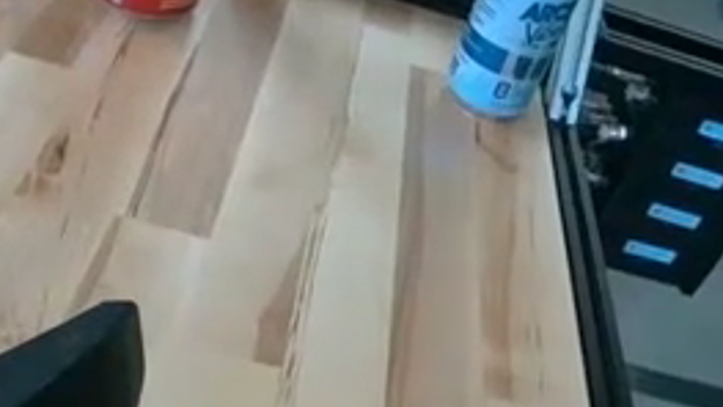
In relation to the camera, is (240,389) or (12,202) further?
(12,202)

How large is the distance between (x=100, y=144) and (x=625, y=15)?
1.507 feet

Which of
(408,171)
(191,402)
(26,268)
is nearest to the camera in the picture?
(191,402)

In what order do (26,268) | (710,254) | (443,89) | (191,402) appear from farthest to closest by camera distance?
(710,254)
(443,89)
(26,268)
(191,402)

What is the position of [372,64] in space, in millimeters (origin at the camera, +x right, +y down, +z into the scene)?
(8, -91, 583)

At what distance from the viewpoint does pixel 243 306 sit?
38.9 cm

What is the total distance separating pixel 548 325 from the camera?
43.7 cm

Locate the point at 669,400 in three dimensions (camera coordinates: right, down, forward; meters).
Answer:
(0.602, 0.383, 1.721)

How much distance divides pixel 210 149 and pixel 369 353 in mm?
147

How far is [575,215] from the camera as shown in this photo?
518mm

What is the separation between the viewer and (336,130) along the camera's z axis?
515mm

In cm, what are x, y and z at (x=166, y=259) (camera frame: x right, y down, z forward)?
(-8.6, 2.5, 39.7)

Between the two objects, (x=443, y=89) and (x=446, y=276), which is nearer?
(x=446, y=276)

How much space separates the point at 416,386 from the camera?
0.382 m

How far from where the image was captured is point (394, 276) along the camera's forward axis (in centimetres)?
43.2

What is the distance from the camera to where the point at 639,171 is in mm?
733

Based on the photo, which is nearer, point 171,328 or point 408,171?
point 171,328

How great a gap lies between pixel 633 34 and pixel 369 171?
0.340m

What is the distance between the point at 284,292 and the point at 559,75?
29.3 centimetres

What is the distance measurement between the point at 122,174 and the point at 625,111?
44.5 centimetres

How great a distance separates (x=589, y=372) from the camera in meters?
0.421

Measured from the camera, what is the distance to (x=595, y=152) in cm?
75.4

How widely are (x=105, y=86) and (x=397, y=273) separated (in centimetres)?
18.8
